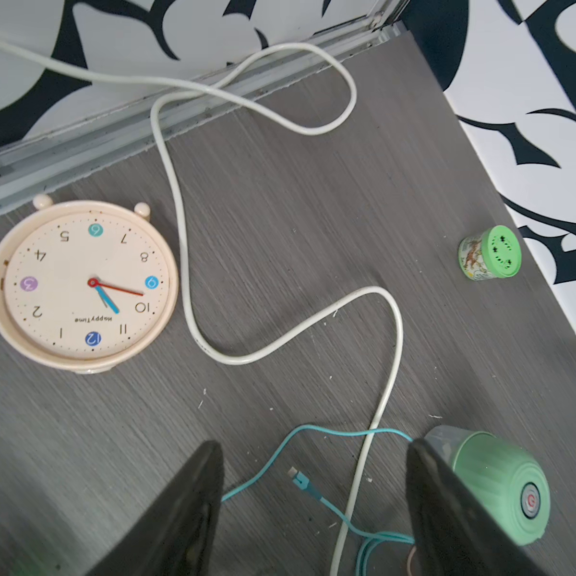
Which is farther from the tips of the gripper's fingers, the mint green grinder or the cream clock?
the mint green grinder
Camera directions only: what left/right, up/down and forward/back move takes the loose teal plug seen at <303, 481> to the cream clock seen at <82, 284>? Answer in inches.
6.5 in to the left / 7.1 in up / 2.8 in back
